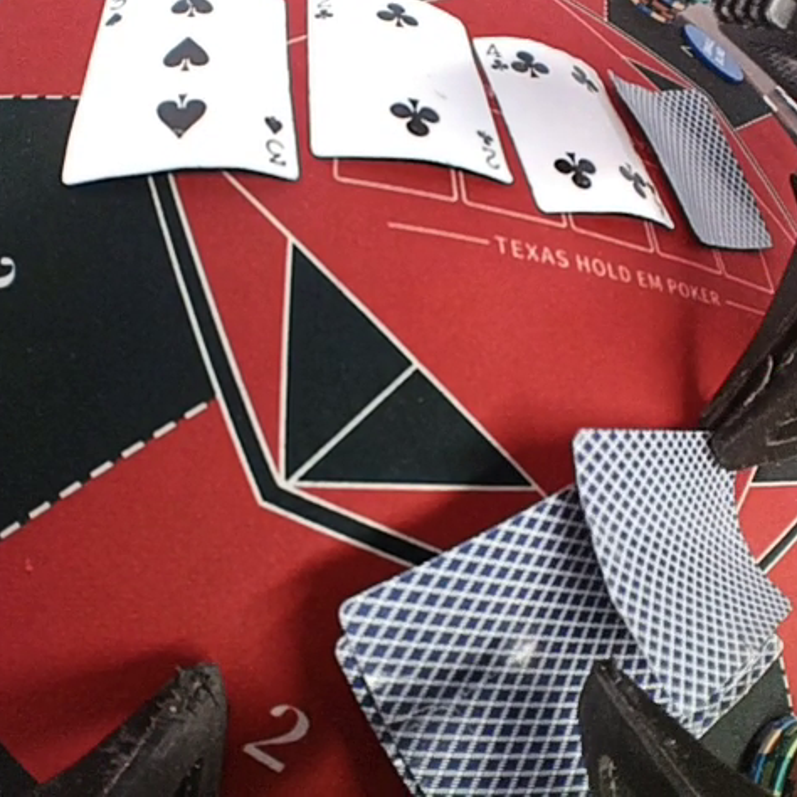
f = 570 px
Please estimate the fingertips' distance from the white-faced playing card @ (187,81). about 15.4 centimeters
